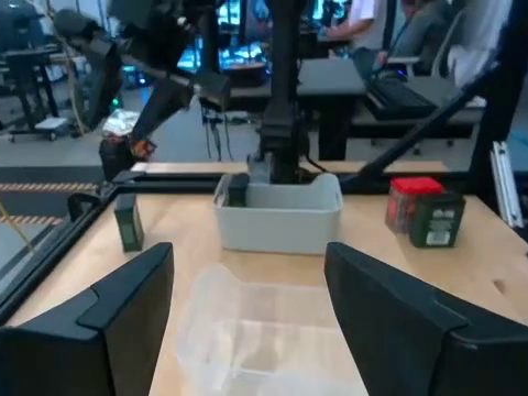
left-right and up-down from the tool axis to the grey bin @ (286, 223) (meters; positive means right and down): (0.093, 0.154)
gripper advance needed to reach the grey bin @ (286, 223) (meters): 0.384
